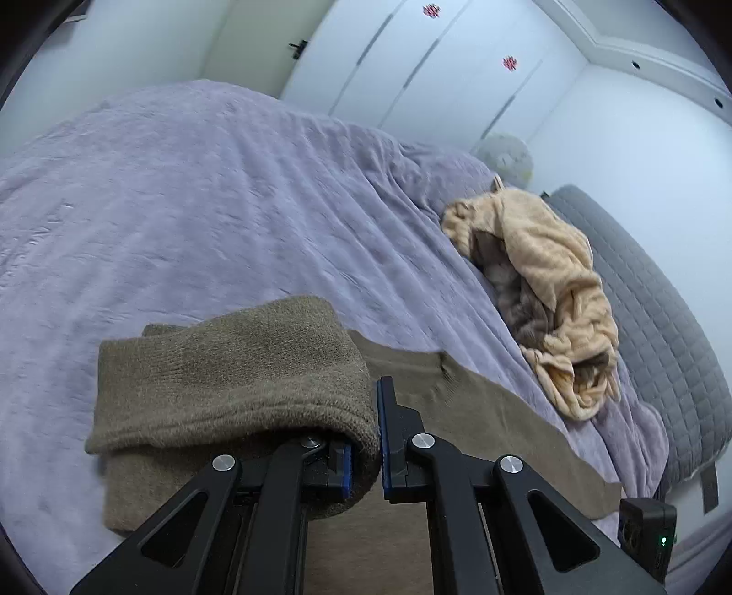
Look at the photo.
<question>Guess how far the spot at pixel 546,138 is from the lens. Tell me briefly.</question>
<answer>Maybe 158.4 centimeters.</answer>
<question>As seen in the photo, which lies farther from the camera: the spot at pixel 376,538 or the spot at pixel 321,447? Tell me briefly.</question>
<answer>The spot at pixel 376,538 is more distant.</answer>
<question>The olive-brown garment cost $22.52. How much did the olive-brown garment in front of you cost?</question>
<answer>$22.52</answer>
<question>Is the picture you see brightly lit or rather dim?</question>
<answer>Rather dim</answer>
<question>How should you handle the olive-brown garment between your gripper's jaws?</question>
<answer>Grip the fabric firmly but gently and move it slowly so it doesn't snag or bunch up.</answer>
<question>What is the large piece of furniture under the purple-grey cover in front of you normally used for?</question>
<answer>It is a bed, normally used for sleeping or resting.</answer>
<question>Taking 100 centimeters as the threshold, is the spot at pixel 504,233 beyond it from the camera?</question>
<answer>No.</answer>
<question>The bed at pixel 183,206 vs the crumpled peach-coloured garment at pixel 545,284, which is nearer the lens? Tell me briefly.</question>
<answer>That's the bed.</answer>
